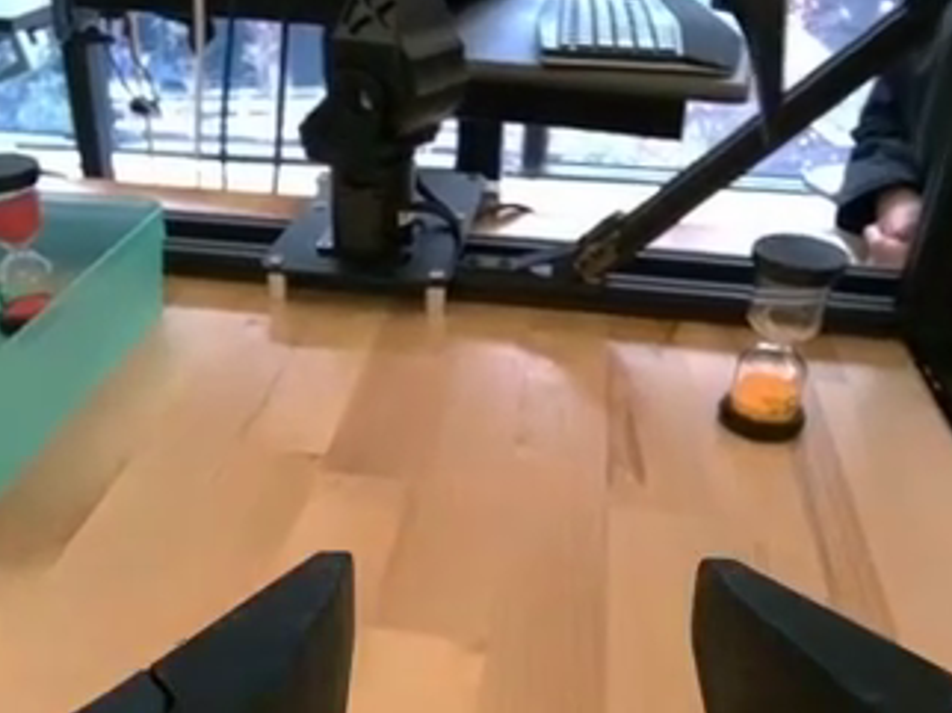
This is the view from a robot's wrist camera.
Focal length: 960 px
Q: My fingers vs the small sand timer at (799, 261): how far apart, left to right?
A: Should be 16.7 cm right.
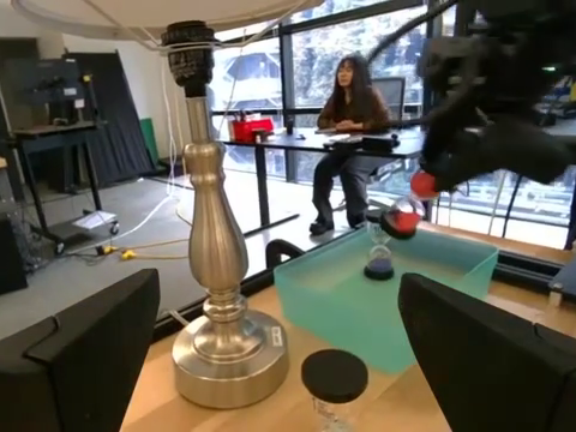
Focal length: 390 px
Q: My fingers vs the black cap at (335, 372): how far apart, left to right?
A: Should be 5.6 cm right.
